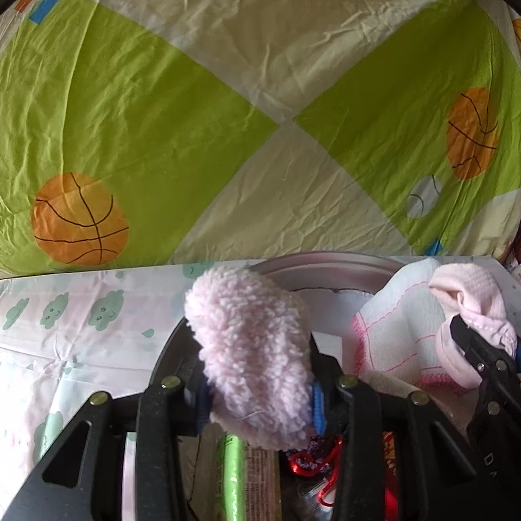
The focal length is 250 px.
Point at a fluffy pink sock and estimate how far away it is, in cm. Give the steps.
Pixel: (250, 356)
Opposite edges: (203, 367), (310, 349)
Span in pixels = √((310 - 203)² + (367 - 349)²) = 109 px
True span ≈ 4.0 cm
Distance from the camera = focal length × true span / span in pixels = 250 × 4.0 / 109 = 9.2 cm
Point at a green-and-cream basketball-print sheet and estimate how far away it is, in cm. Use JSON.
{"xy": [186, 132], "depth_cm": 19.4}
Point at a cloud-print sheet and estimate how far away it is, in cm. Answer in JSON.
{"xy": [66, 332], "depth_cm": 21.6}
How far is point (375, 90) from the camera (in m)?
0.188
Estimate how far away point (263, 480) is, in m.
0.086
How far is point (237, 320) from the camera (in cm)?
9.1
